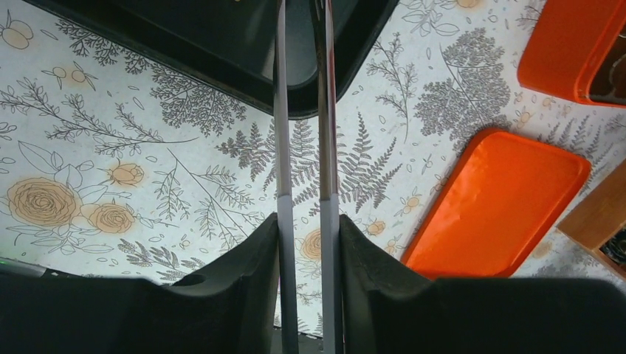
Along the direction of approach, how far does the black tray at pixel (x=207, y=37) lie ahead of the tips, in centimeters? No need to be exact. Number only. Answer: 11
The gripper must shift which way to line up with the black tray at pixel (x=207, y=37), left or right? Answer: left
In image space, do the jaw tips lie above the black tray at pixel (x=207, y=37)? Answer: no
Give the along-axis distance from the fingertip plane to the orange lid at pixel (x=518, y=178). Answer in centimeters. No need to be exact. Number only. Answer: 14
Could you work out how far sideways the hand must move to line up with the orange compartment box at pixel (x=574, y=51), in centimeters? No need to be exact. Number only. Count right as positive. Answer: +19
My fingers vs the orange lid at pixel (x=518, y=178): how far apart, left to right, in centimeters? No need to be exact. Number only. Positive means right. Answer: +22
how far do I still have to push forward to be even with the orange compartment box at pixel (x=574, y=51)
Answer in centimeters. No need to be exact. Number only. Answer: 14
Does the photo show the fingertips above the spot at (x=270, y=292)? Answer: yes
